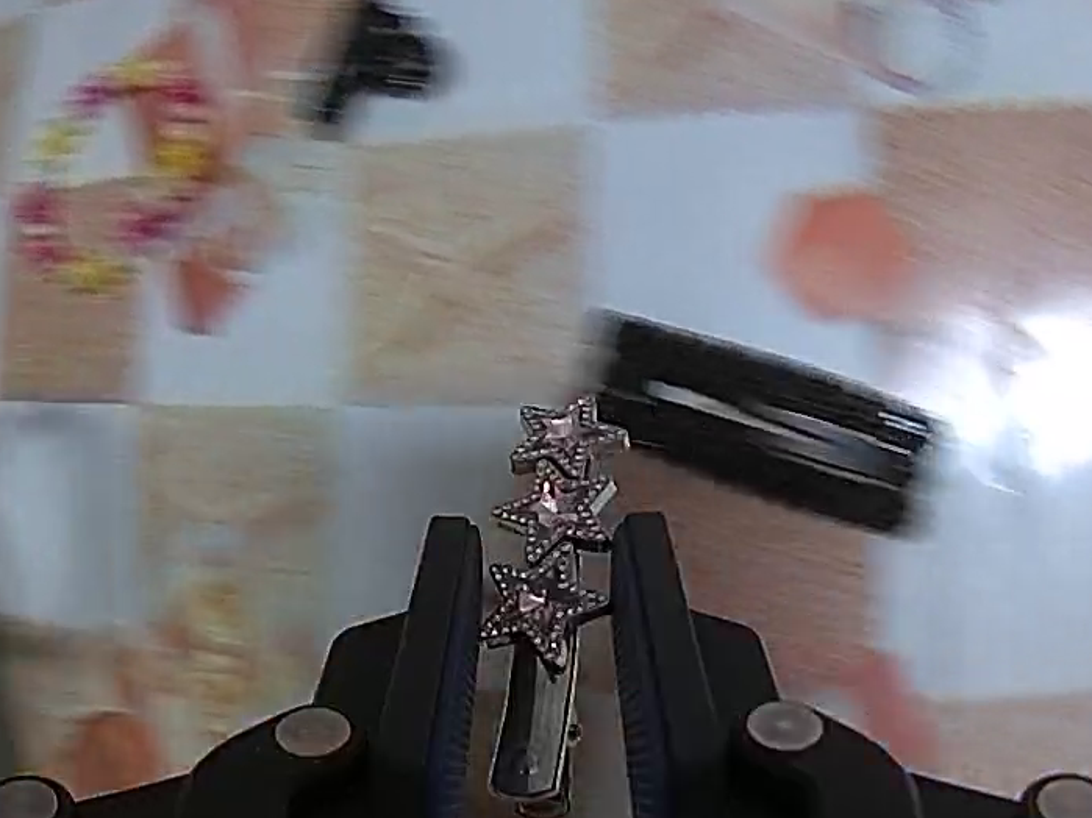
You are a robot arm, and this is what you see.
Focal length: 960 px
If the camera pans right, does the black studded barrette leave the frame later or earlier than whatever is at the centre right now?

Later

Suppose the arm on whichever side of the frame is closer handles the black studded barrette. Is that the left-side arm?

No

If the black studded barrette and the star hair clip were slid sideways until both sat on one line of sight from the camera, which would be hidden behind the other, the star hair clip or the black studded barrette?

The black studded barrette

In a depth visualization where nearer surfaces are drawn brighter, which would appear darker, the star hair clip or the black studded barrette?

The black studded barrette

